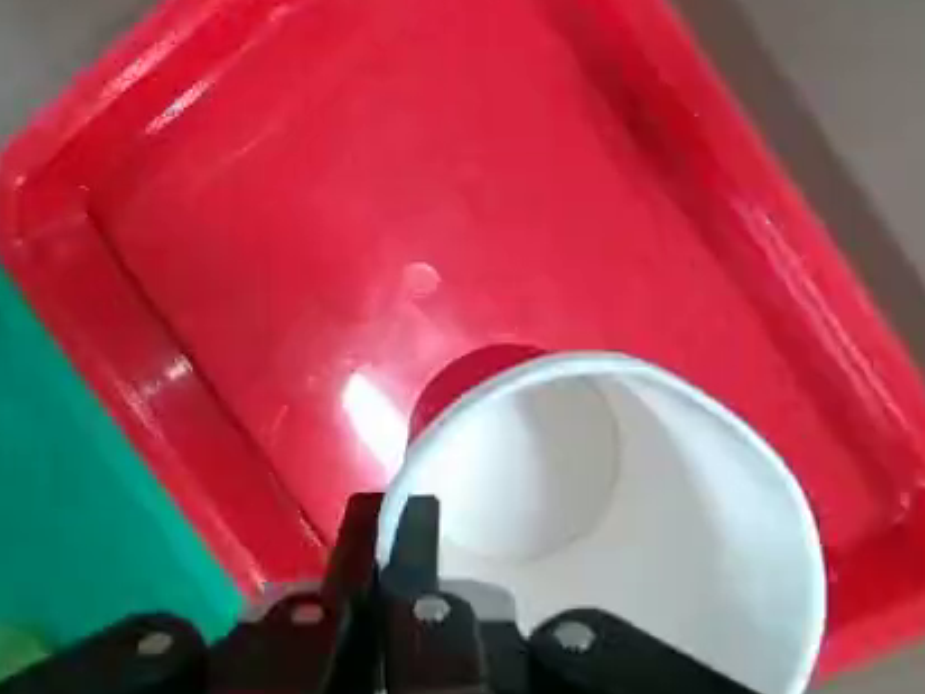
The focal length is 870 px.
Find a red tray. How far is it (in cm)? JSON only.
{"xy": [422, 135], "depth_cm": 31.4}
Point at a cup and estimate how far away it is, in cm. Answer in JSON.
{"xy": [594, 482], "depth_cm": 19.7}
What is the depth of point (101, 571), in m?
0.38
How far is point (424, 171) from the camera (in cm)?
31.6
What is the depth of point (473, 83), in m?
0.31
